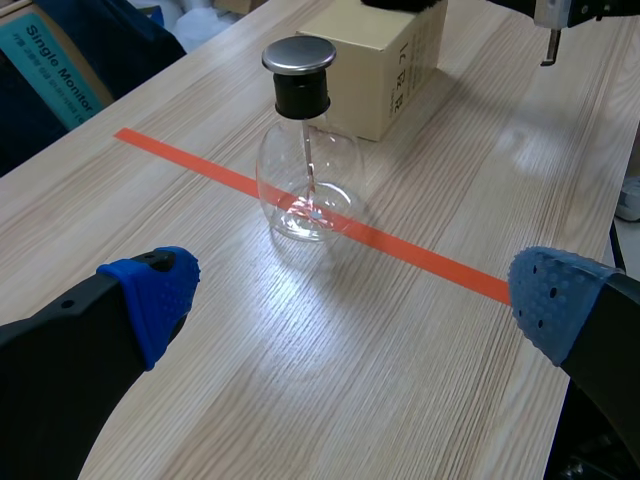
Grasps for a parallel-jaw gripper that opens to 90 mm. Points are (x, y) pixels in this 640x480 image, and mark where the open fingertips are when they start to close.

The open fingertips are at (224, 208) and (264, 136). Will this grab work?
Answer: No

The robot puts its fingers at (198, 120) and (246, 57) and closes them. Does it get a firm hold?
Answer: No

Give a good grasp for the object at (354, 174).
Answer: [[255, 105], [354, 91]]

